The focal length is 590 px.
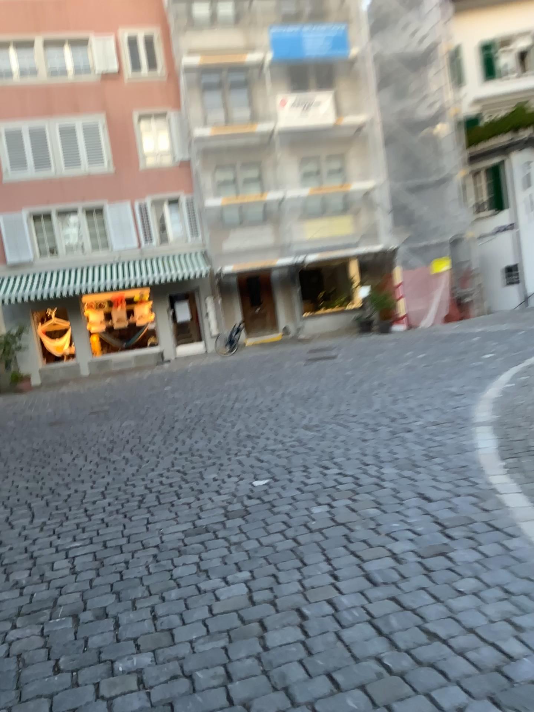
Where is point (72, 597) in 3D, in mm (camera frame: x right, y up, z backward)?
(-970, -1253, -2965)

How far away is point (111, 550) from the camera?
3.50 m

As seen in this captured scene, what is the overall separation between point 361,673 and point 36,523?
9.32ft

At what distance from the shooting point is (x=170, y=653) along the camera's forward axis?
7.81ft

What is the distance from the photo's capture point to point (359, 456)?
4.84m

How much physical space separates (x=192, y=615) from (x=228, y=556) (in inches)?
23.2

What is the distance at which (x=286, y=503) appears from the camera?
396 centimetres

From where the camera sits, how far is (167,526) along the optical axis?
3.80 metres

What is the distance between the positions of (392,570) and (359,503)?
37.5 inches

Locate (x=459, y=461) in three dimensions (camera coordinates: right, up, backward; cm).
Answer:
(143, -84, -439)

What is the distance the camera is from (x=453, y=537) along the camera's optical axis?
10.2 ft

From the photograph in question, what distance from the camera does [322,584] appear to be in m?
2.78

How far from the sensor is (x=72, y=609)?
2.85 metres

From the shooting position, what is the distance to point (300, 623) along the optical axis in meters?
2.47

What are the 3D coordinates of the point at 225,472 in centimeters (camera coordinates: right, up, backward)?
(-33, -102, -483)
